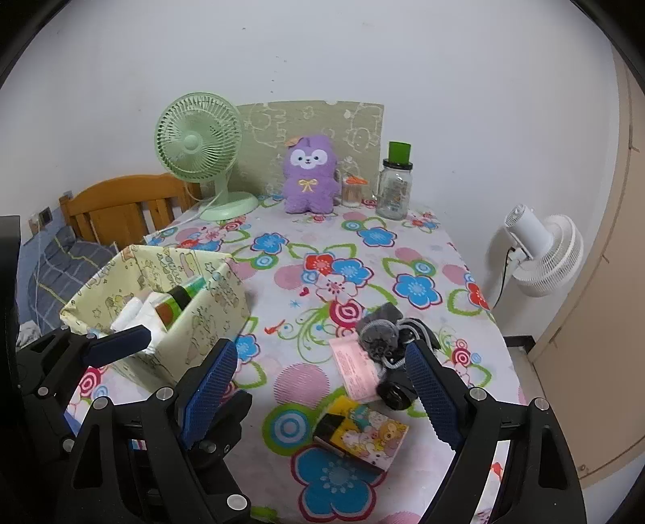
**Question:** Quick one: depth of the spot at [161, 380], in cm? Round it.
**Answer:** 16 centimetres

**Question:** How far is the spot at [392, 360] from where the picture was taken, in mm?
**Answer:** 238 millimetres

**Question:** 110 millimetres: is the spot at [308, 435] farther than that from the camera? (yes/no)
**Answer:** Yes

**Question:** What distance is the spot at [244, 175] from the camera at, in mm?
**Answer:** 688 millimetres

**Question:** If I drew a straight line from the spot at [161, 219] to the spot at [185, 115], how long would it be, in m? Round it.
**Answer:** 0.49 metres

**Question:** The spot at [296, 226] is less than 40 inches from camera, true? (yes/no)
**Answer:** Yes

